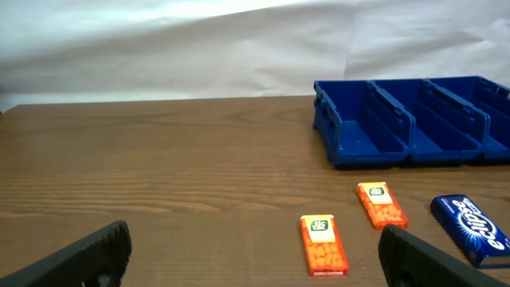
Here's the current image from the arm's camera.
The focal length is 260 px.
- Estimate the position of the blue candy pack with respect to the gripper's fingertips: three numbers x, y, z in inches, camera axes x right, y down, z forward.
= (8.9, 2.2, 6.2)
